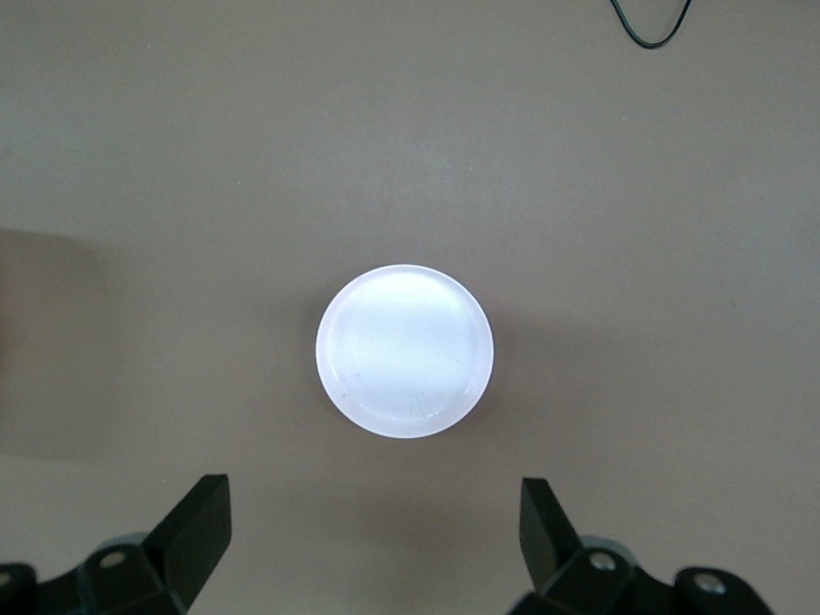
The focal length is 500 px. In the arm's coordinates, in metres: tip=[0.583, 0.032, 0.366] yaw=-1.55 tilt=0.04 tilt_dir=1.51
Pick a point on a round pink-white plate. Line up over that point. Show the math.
Round pink-white plate: at (405, 350)
Going straight down, the gripper lands at: (414, 327)
Offset right in the picture ≈ -0.010 m
Offset up in the picture ≈ -0.025 m
Picture right, in the arm's axes = (cos(yaw), sin(yaw)) = (cos(-1.55), sin(-1.55)) = (0.021, -1.000)
Picture up, in the arm's axes = (-sin(yaw), cos(yaw)) = (1.000, 0.021)
Move = offset right · picture right + offset up · picture up = -0.010 · (0.021, -1.000) + (-0.025) · (1.000, 0.021) = (-0.025, 0.009) m
New position = tip + move = (0.583, 0.032) + (-0.025, 0.009) = (0.558, 0.041) m
Distance to move = √((-0.025)² + 0.009²) = 0.027 m
Lined up already (within 0.02 m)? 0.027 ≥ 0.02, so no
